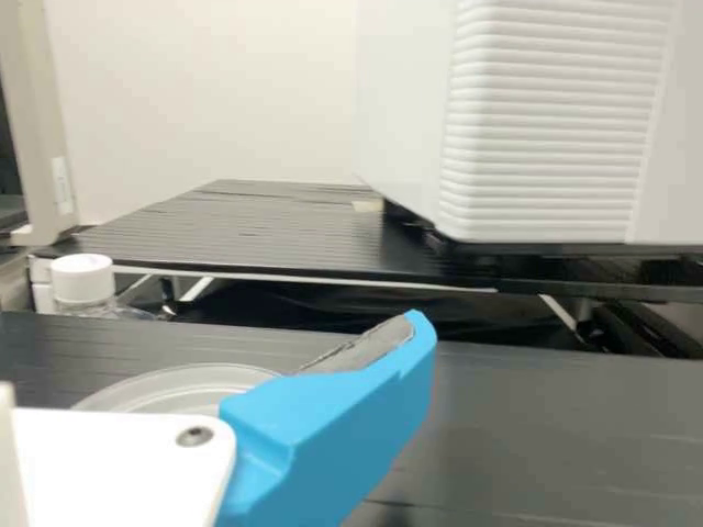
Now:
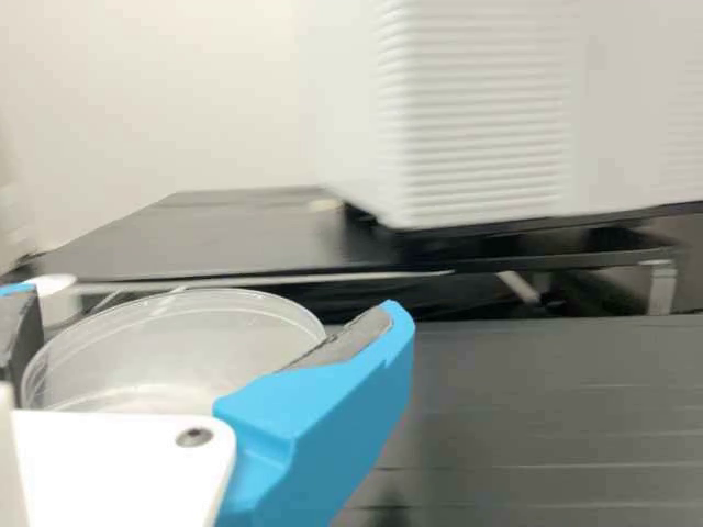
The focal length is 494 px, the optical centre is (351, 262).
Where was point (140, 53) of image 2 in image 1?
[194, 38]
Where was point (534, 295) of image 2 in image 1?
[571, 321]
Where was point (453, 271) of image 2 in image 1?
[498, 290]
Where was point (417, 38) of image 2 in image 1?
[500, 40]
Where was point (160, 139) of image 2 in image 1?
[206, 126]
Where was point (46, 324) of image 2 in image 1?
[82, 302]
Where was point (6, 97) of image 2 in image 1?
[59, 70]
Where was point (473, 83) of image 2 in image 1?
[554, 93]
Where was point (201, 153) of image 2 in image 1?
[244, 143]
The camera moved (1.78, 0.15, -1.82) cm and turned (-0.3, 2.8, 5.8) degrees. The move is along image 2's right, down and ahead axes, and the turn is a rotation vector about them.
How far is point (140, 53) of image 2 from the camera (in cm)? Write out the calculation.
Same point in image 1: (194, 38)
Lens distortion: small
Without the rotation = (194, 38) rotated by (0.3, -2.8, -5.8) degrees = (144, 49)
Shift in x = 144 - 140 = 4 px, too small to triangulate
Estimated depth ≈ 100.4 cm
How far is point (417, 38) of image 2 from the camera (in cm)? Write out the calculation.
Same point in image 1: (500, 40)
Lens distortion: small
Without the rotation = (500, 40) rotated by (0.3, -2.8, -5.8) degrees = (451, 27)
Shift in x = 451 - 417 = 34 px
Pixels from centre = 451 - 351 = 100 px
Depth = (focal length × move right - pixels from centre × move ahead) / shift = (494 × 1.78 - 100 × (-1.82)) / 34 = (879.32 - (-182)) / 34 = 1061.32 / 34 = 31.2 cm
